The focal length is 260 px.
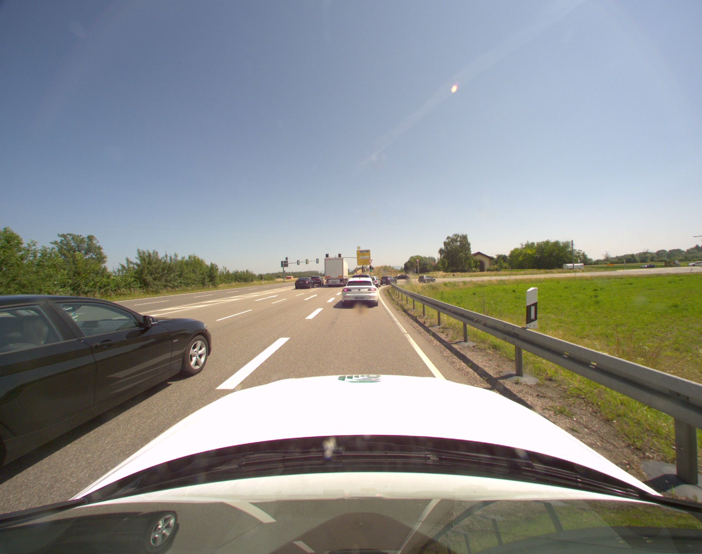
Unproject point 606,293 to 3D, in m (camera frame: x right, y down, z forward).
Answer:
(27.67, 2.01, 29.03)

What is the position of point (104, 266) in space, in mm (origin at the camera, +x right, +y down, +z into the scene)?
(-22330, -776, 23359)

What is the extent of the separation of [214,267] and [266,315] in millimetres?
33083

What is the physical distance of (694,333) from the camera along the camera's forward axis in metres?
13.0

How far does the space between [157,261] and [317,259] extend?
158ft

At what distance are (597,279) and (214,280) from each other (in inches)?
2760

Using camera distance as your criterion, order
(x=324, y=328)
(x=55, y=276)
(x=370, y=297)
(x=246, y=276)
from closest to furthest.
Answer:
(x=324, y=328) → (x=370, y=297) → (x=55, y=276) → (x=246, y=276)

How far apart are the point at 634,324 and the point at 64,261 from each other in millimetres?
40457

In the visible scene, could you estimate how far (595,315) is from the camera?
18.3 m

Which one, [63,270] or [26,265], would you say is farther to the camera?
[63,270]

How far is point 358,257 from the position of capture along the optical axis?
2057 inches

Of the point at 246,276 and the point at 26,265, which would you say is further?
the point at 246,276

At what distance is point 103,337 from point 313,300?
564 inches

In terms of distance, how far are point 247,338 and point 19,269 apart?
2048 cm

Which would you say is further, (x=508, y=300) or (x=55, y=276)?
(x=508, y=300)

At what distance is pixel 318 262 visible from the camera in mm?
75194

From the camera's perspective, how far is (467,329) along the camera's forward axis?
6.65 metres

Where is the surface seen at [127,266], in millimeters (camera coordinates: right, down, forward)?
(-23281, -936, 26725)

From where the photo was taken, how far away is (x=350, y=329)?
7.56 metres

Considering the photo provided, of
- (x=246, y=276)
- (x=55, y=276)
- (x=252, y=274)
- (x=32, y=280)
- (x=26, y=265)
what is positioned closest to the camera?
(x=32, y=280)

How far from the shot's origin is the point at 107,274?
23.2 m

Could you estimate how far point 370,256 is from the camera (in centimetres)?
5229

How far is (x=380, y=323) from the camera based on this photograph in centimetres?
835
